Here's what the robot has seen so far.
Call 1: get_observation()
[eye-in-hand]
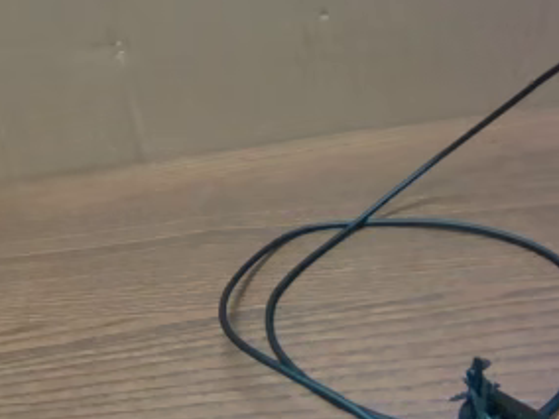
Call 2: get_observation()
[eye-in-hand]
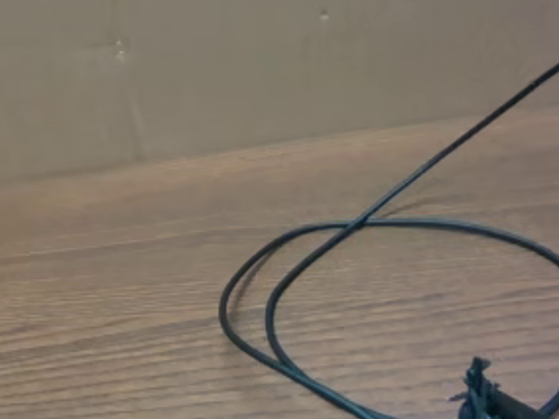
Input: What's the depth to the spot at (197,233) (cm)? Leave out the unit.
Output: 50.3
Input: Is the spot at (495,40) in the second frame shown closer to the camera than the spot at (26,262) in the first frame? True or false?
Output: false
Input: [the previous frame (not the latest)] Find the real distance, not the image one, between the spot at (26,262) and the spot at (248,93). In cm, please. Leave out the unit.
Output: 26.0
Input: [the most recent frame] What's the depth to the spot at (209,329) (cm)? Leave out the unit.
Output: 39.9
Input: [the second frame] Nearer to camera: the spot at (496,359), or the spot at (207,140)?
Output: spot at (496,359)
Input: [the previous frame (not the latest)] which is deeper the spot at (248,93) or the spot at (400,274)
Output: spot at (248,93)
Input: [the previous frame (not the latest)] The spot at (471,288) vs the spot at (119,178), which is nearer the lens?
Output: spot at (471,288)
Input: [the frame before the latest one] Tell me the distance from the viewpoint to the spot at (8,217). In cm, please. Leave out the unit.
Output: 57.6
